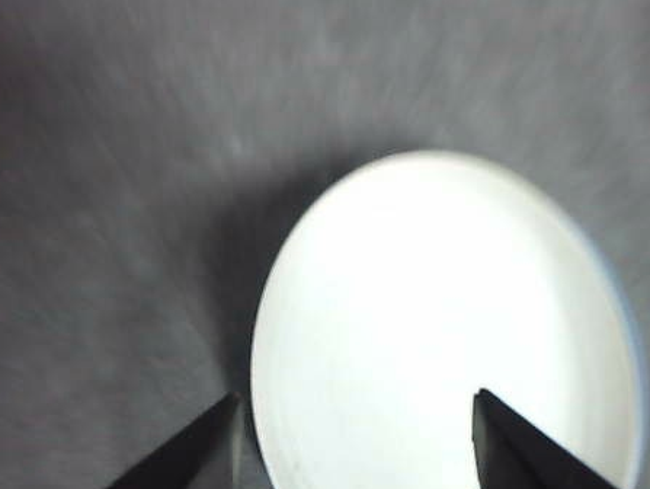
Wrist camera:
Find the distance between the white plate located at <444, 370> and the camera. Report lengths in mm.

312 mm

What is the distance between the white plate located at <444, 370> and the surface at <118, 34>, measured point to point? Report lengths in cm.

21.5 cm

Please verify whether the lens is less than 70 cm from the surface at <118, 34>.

yes

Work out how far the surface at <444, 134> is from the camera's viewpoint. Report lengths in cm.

34.9 cm

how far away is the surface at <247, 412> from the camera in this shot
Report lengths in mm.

285 mm

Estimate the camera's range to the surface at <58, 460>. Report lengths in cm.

25.8 cm

